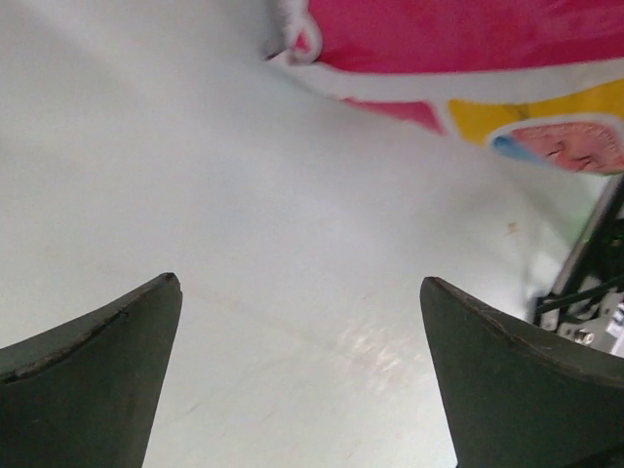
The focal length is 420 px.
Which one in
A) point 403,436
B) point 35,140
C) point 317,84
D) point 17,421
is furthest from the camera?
point 403,436

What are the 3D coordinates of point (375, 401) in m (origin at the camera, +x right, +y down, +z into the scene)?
(0.046, 0.121, 0.303)

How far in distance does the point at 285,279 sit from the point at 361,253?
5.5 cm

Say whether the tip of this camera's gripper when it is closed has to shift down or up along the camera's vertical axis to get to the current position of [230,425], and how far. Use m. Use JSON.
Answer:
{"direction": "down", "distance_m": 0.099}

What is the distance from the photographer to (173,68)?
205mm

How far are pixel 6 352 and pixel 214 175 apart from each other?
152 millimetres

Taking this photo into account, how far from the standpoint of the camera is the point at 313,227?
10.05 inches

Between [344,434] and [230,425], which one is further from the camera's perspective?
[344,434]

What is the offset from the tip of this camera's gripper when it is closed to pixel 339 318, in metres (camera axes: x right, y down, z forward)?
(0.024, 0.037, 0.127)

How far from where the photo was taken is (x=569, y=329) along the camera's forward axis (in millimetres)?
379

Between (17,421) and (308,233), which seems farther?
(308,233)

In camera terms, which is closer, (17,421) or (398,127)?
(17,421)

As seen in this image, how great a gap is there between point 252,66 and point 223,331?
0.148 meters

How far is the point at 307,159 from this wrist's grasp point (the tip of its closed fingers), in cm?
11.4

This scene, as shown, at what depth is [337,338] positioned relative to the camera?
278 mm

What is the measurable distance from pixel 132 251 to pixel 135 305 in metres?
0.109

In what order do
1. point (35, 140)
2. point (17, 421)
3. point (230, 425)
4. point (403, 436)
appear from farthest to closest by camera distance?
point (403, 436) → point (230, 425) → point (35, 140) → point (17, 421)

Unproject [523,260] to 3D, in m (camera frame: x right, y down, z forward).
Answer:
(0.174, 0.022, 0.349)

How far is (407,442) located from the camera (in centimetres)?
32.5

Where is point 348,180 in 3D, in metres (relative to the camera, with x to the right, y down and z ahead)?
(0.022, -0.033, 0.261)

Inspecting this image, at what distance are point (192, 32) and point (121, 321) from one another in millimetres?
160

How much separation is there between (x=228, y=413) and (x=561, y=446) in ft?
0.710

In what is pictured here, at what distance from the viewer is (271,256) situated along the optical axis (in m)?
0.246

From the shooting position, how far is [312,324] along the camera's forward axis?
267 mm

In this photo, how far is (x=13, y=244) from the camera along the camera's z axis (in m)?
0.187

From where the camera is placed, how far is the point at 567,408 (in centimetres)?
6.8

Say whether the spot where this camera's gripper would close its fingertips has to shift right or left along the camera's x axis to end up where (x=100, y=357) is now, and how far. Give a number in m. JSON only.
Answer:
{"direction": "left", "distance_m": 0.041}
